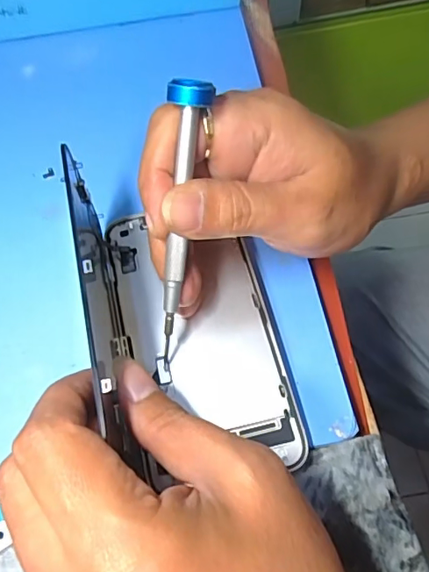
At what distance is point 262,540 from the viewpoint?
0.460ft

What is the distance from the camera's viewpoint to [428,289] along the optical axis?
510 mm

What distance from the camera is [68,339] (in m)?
0.251

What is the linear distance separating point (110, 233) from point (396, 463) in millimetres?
934

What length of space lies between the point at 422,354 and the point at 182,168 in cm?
40.2

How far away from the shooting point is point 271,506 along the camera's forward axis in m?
0.148

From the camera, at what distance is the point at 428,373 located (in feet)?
1.696

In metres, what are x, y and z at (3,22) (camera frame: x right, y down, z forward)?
(-0.143, -0.177, 0.337)

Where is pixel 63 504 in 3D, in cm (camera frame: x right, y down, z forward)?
(-4.0, 5.7, 12.7)

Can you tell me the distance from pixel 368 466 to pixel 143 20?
31.8cm

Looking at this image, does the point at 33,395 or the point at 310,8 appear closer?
the point at 33,395

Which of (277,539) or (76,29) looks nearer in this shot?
(277,539)

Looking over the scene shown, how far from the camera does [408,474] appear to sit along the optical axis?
1.002m

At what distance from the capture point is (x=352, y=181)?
0.696ft

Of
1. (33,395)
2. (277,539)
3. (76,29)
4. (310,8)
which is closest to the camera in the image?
(277,539)

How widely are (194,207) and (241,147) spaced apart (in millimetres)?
31

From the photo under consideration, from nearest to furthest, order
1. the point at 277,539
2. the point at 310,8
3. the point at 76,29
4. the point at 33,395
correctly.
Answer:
the point at 277,539 → the point at 33,395 → the point at 76,29 → the point at 310,8

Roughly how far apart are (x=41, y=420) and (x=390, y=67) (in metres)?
1.044

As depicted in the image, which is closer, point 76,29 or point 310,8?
point 76,29

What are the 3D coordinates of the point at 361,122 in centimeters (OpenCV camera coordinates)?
(30.2, -34.0, 108.4)

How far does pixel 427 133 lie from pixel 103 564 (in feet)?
0.812

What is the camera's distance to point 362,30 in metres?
0.928

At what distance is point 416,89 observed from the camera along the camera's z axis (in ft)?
3.441
